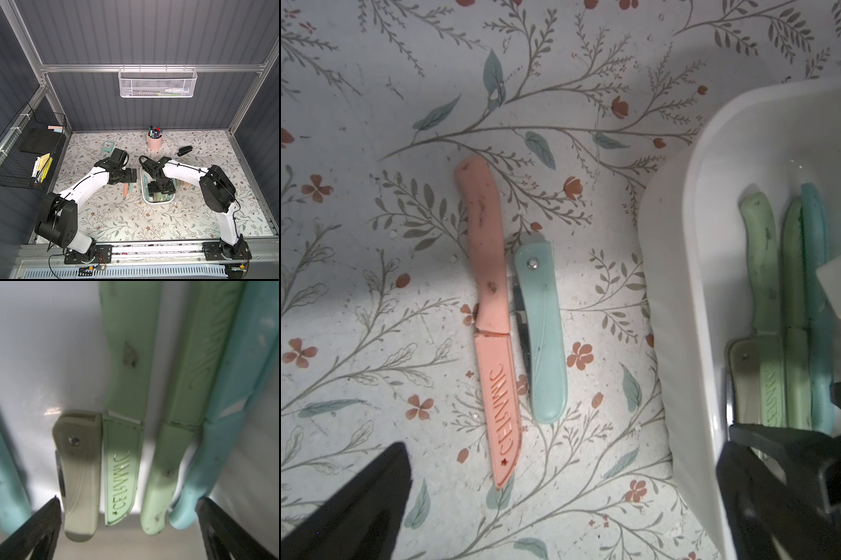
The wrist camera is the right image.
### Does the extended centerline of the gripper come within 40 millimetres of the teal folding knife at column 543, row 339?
yes

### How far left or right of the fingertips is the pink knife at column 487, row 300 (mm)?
39 millimetres left

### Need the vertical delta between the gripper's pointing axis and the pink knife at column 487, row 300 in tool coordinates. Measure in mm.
4 millimetres up

